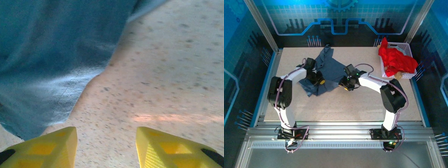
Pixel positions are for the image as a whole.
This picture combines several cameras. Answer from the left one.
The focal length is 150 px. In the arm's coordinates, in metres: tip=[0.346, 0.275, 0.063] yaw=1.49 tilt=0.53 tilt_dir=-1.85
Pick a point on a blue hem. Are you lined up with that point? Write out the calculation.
Blue hem: pixel (40, 44)
Where the gripper would land: (134, 99)
Offset right in the image: about -0.100 m
Offset up in the image: about 0.046 m
Image right, in the arm's axes = (cos(yaw), sin(yaw)) = (cos(1.49), sin(1.49)) = (0.081, 0.997)
Image up, in the arm's axes = (-sin(yaw), cos(yaw)) = (-0.997, 0.081)
Move = offset right * image right + offset up * image up = -0.100 * (0.081, 0.997) + 0.046 * (-0.997, 0.081) = (-0.054, -0.096) m
Goal = tip + move = (0.346, 0.275) + (-0.054, -0.096) = (0.292, 0.179) m
Distance to move = sqrt((-0.054)^2 + (-0.096)^2) = 0.110 m
Lined up (within 0.02 m)? 0.110 >= 0.02, so no
